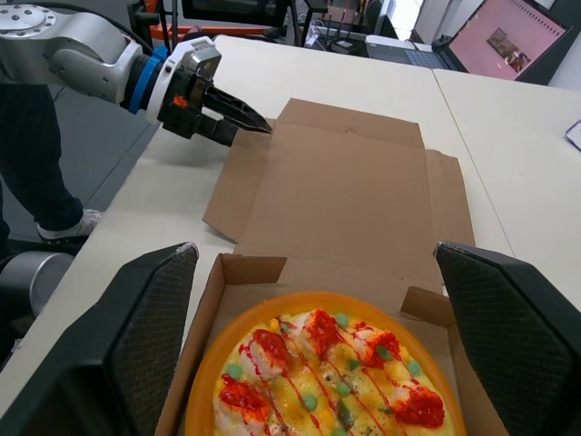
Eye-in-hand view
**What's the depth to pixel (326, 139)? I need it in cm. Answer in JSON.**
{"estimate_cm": 45.1}

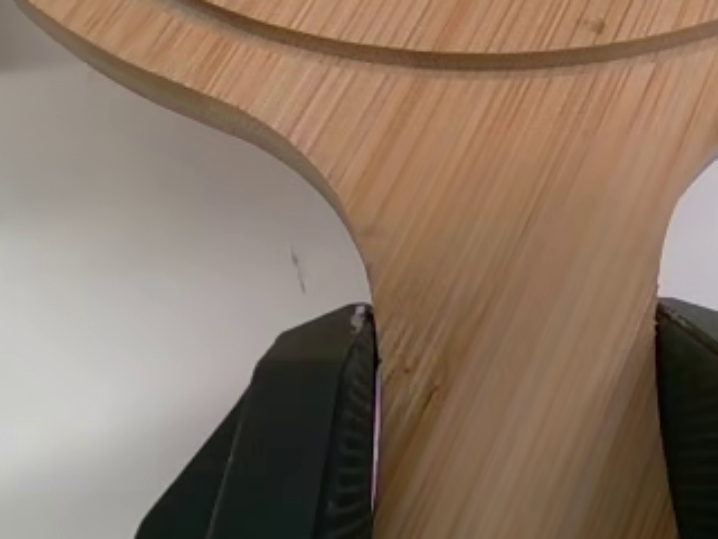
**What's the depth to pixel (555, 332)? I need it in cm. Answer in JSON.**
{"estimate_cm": 9.2}

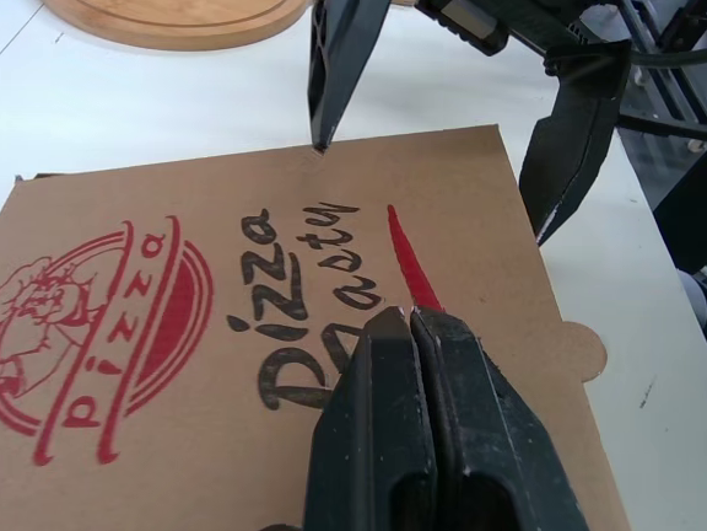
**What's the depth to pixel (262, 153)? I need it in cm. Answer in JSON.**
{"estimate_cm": 16.5}

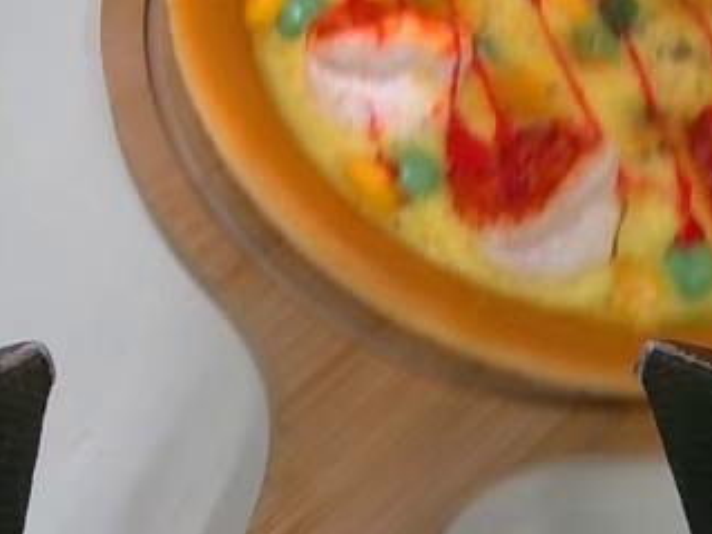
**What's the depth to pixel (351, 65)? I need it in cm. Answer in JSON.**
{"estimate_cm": 16.2}

